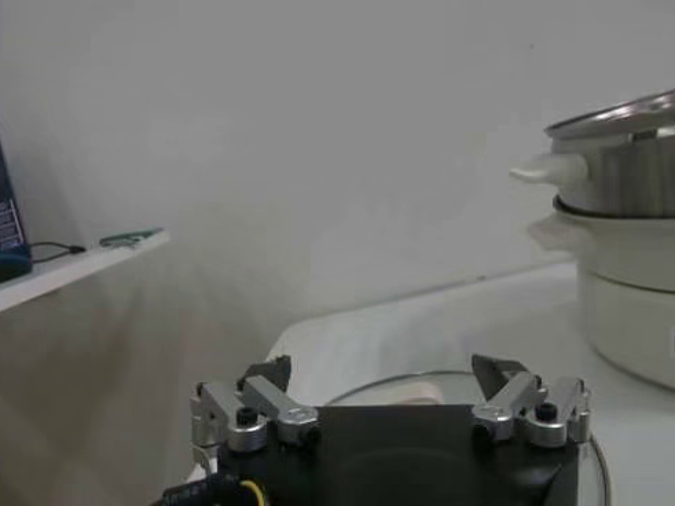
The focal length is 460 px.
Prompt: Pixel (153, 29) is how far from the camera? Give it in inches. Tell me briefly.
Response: 28.3 in or so.

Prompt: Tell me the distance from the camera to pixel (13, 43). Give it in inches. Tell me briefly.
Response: About 30.1 in.

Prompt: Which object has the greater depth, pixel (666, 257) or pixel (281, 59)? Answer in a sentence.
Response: Pixel (281, 59) is further away.

